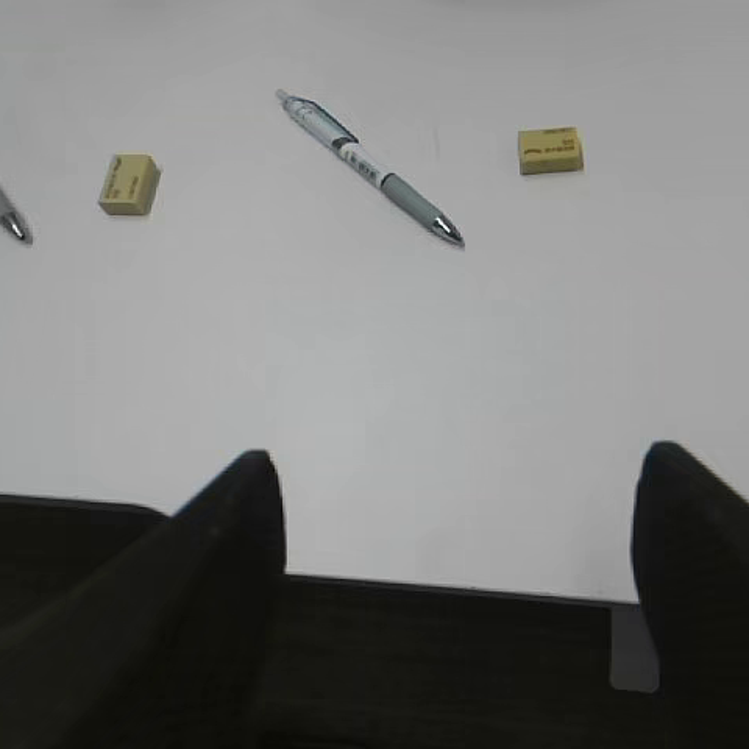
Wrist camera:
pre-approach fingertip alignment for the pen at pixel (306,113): Left by 7.9cm, then up by 1.4cm
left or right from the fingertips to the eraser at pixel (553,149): Right
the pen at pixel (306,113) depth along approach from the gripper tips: 34.6cm
